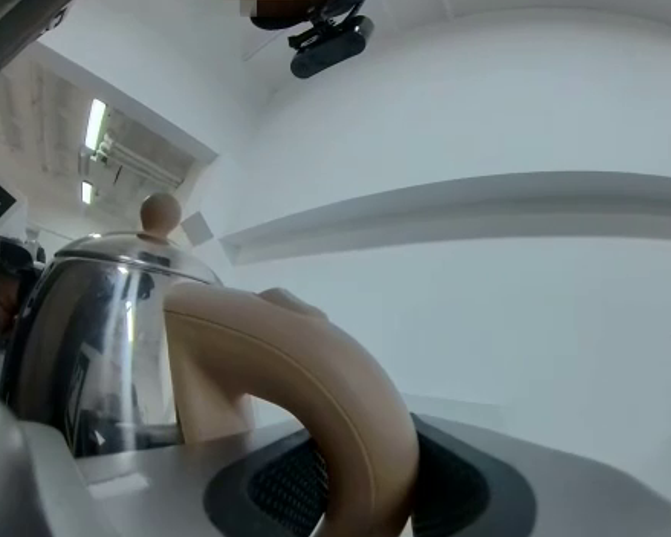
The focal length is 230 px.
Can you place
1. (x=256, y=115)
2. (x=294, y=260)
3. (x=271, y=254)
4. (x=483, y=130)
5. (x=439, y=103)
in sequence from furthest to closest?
(x=256, y=115)
(x=271, y=254)
(x=294, y=260)
(x=439, y=103)
(x=483, y=130)

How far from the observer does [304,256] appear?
120.8 centimetres

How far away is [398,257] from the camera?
2.935 feet

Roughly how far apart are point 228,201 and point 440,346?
165.2 cm

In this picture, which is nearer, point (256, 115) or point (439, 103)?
point (439, 103)

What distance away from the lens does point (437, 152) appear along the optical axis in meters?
0.778

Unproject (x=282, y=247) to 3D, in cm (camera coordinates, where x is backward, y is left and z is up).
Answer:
(-134.9, 30.6, 12.4)

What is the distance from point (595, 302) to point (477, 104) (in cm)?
86.3

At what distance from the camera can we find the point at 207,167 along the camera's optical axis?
70.49 inches

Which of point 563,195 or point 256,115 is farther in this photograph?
point 256,115

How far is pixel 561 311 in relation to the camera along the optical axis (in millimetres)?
496

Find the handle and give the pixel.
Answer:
[338, 406]

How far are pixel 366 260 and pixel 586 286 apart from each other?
2.695ft

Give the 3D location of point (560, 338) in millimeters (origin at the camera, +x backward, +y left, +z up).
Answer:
(-475, -669, -193)

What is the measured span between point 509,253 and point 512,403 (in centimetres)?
49.7

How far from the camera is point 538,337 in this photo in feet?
1.695

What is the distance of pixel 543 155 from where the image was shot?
54.2 centimetres

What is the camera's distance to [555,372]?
45.2cm
